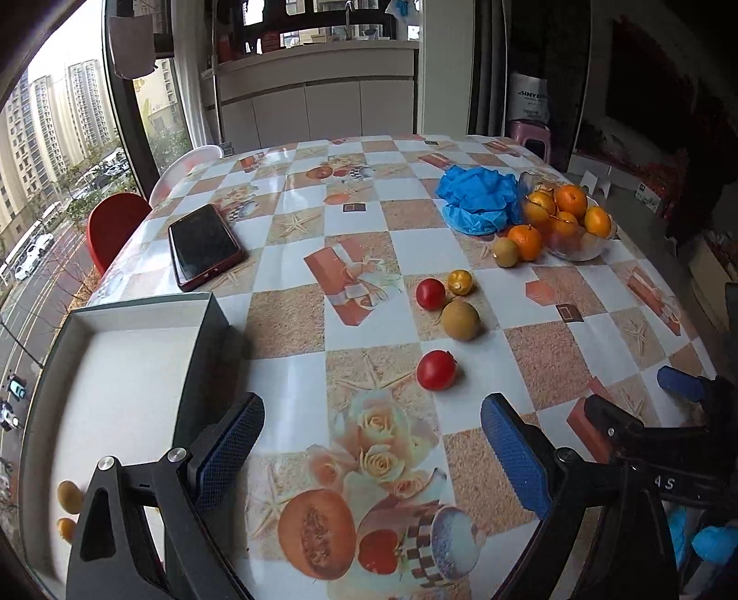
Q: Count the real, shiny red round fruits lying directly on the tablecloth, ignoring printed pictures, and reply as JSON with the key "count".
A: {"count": 2}
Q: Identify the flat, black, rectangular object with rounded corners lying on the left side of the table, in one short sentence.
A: It is a smartphone.
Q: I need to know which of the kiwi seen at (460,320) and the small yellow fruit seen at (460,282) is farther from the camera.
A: The small yellow fruit.
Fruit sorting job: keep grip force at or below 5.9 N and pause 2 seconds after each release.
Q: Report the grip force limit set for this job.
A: 5.9 N
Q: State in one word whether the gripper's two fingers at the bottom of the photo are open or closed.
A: Open
